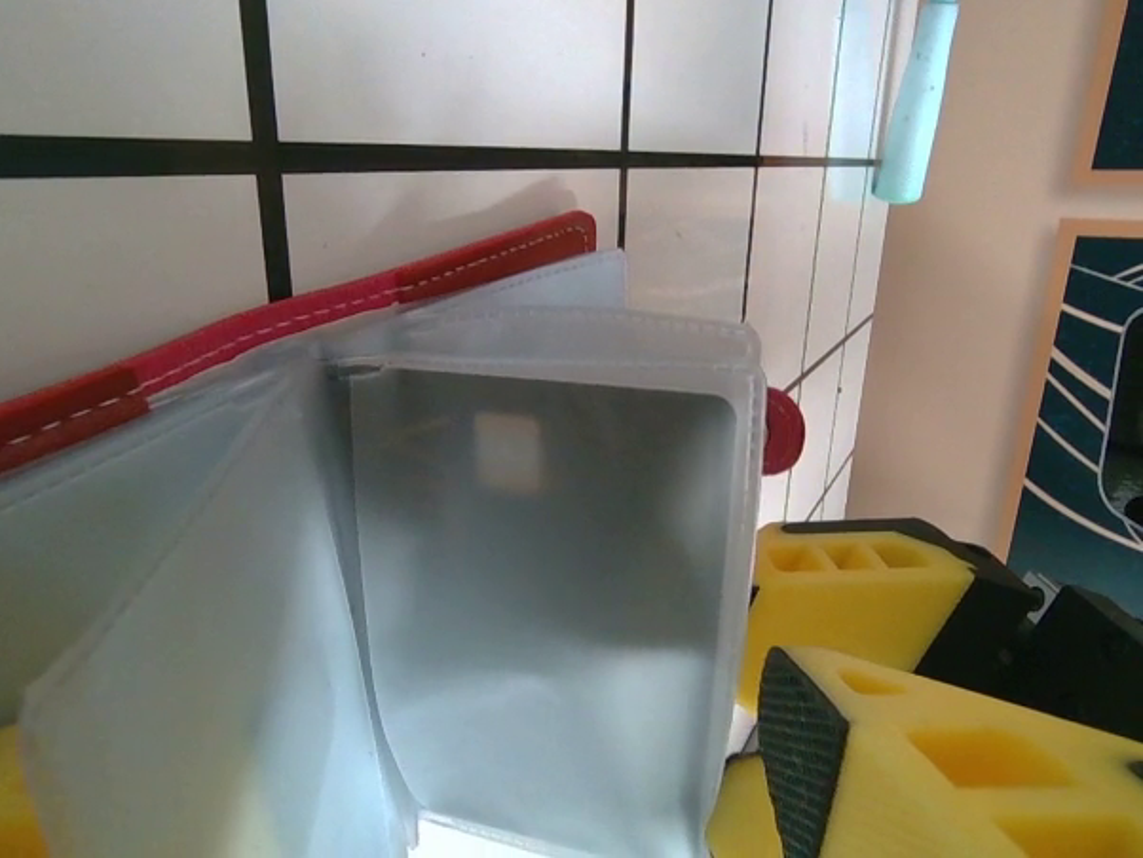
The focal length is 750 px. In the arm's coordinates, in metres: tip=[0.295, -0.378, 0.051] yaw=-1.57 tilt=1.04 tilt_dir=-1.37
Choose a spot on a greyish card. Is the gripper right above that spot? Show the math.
Greyish card: at (536, 593)
Where the gripper would land: (440, 640)
Gap right in the image ≈ 0.006 m
Gap up in the image ≈ 0.008 m
Image right, in the arm's axes = (cos(yaw), sin(yaw)) = (cos(-1.57), sin(-1.57)) = (0.001, -1.000)
Image up, in the arm's axes = (-sin(yaw), cos(yaw)) = (1.000, 0.001)
Move = gap right × image right + gap up × image up = 0.006 × (0.001, -1.000) + 0.008 × (1.000, 0.001) = (0.008, -0.006) m
Target = tip + move = (0.295, -0.378) + (0.008, -0.006) = (0.303, -0.384) m
Length of the move = √(0.008² + (-0.006)²) = 0.010 m
Lined up (within 0.02 m)? 0.010 < 0.02, so yes
